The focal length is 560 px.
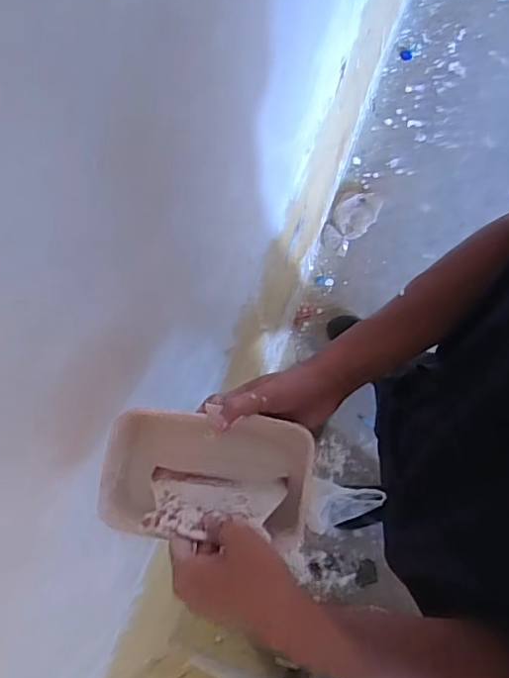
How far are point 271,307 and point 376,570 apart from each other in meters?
0.730

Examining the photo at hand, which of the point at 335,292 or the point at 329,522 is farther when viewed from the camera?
the point at 335,292

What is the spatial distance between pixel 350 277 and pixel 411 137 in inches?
21.73

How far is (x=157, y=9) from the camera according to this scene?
717 millimetres

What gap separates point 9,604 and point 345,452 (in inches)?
37.22

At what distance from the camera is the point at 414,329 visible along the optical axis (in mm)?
546

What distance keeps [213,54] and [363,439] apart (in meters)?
1.035

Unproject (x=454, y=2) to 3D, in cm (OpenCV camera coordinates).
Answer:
(73.7, -124.3, 201.5)

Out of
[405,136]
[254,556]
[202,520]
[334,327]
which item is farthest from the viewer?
[405,136]

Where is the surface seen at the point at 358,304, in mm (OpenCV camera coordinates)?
(311, -103, 1654)

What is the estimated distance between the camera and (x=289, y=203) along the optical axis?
115.3 centimetres

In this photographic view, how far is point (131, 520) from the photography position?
1.673ft

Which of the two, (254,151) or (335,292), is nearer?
(254,151)

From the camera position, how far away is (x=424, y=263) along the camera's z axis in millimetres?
1692

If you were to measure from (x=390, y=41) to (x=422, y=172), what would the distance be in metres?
0.451

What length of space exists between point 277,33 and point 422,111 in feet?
3.772

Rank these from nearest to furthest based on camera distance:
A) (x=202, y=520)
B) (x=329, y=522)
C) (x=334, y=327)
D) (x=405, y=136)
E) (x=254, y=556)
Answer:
(x=254, y=556), (x=202, y=520), (x=329, y=522), (x=334, y=327), (x=405, y=136)

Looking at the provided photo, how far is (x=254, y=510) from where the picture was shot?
0.490 m

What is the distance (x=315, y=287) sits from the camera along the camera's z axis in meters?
1.658

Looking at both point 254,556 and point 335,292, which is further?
point 335,292

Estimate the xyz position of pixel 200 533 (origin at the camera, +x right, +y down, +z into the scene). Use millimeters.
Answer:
(-43, 158, 459)

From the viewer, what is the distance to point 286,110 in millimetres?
1033

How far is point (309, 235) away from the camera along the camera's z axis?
160.6 cm
